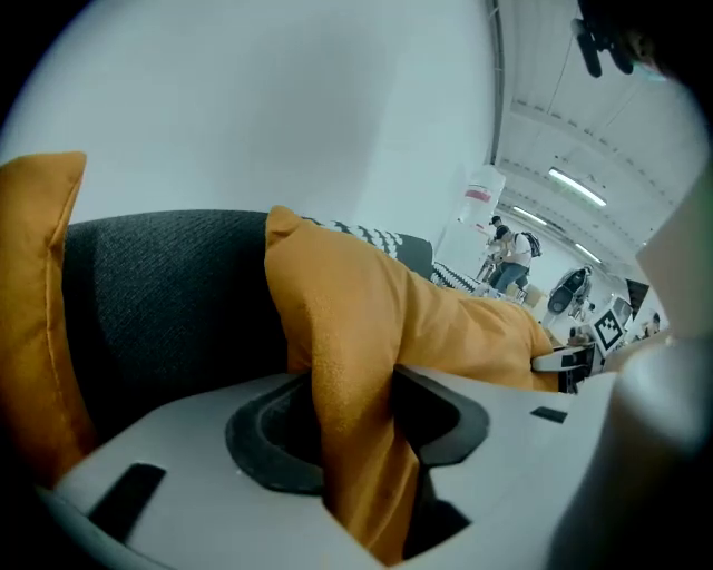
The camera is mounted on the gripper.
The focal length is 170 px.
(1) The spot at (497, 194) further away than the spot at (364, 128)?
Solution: yes
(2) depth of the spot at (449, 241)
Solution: around 1145 mm
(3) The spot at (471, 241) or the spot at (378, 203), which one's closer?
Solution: the spot at (378, 203)
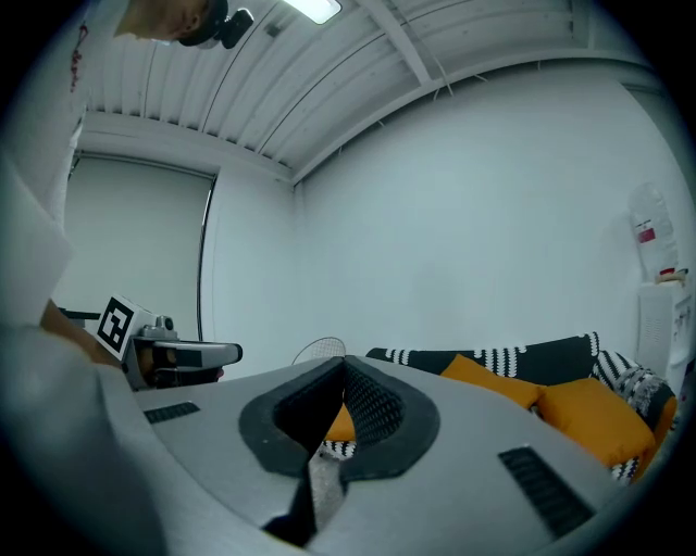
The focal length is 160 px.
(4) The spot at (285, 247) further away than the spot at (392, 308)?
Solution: yes
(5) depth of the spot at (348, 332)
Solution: around 1398 mm
